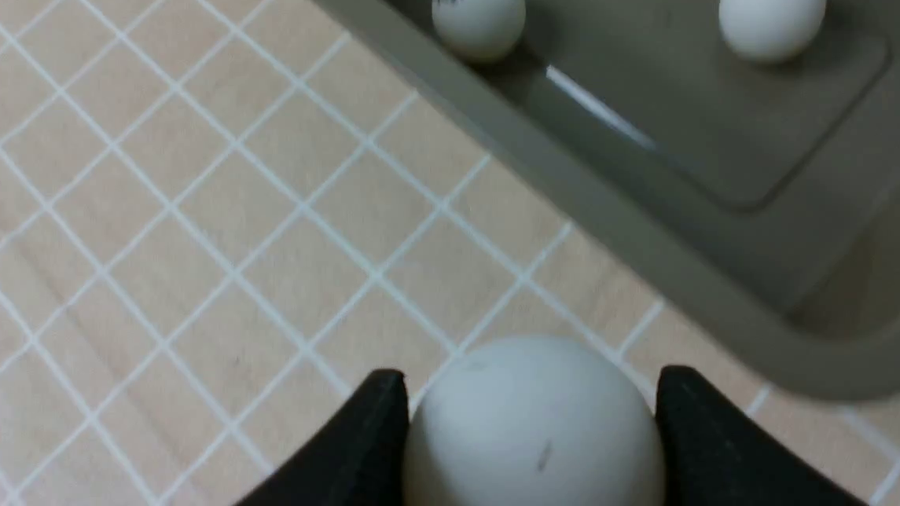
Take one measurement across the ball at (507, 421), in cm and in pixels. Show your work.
Physical size ≈ 3.5 cm
Endpoints: (412, 421), (653, 421)
Size in the image = 653 - 412 = 241 px
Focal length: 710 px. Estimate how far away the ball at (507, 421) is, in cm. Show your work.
Depth = focal length × physical size / size in the image = 710 × 3.5 / 241 = 10.3 cm
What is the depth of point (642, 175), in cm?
28.9
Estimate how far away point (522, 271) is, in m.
0.289
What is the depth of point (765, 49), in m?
0.273
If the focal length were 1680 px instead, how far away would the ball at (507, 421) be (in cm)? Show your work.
Depth = focal length × physical size / size in the image = 1680 × 3.5 / 241 = 24.4 cm
